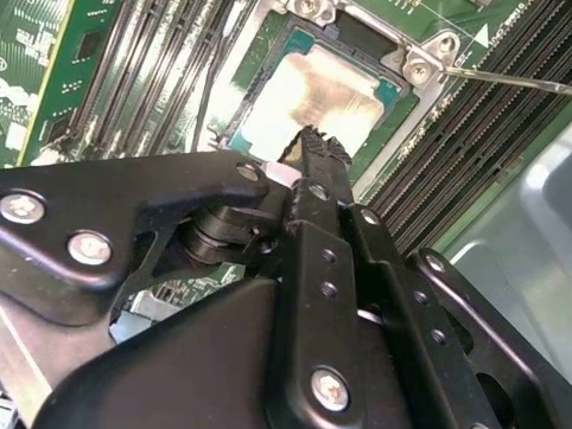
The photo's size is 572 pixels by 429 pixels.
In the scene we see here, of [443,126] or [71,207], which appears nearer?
[71,207]

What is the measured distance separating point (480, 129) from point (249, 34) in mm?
95

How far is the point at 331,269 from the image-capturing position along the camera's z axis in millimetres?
89

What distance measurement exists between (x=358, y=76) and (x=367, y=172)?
0.143 feet

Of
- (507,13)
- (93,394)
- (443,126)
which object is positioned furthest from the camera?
(443,126)

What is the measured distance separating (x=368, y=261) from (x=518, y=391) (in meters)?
0.039

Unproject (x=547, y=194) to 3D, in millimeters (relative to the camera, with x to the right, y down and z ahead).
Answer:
(103, -8, 186)

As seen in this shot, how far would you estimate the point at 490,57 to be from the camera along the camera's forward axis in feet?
0.548

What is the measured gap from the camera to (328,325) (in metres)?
0.074

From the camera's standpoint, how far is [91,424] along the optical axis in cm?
5.1

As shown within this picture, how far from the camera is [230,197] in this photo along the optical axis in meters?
0.103

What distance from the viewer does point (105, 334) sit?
2.73 inches

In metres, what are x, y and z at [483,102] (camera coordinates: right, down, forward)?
(0.075, -0.043, 0.176)

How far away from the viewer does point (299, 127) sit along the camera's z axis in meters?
0.176

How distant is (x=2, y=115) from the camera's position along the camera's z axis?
18.1cm

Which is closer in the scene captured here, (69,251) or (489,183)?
(69,251)

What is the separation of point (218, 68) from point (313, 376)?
0.132m

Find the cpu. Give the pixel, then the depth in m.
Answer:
(319,102), 0.170 m

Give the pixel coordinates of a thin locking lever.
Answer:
[545, 84]
